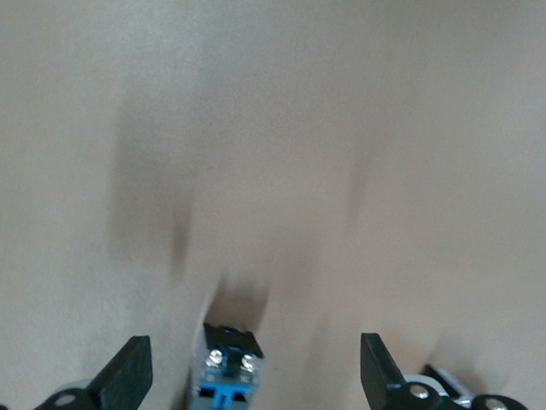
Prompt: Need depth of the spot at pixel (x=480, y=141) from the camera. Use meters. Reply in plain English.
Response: In camera coordinates, the spot at pixel (x=480, y=141) has a depth of 0.221 meters.

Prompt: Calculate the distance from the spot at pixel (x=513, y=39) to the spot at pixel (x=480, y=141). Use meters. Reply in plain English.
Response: From the spot at pixel (x=513, y=39) to the spot at pixel (x=480, y=141) it is 0.064 meters.

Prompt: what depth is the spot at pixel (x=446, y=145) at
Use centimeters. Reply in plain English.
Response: Along the camera's viewing axis, the spot at pixel (x=446, y=145) is 21.5 centimeters out.

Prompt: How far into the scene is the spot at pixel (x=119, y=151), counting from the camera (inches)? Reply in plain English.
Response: The estimated depth of the spot at pixel (x=119, y=151) from the camera is 6.9 inches.

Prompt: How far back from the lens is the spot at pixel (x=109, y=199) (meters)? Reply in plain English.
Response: Measured from the camera, the spot at pixel (x=109, y=199) is 0.177 meters away.

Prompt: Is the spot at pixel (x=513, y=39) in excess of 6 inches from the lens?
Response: yes

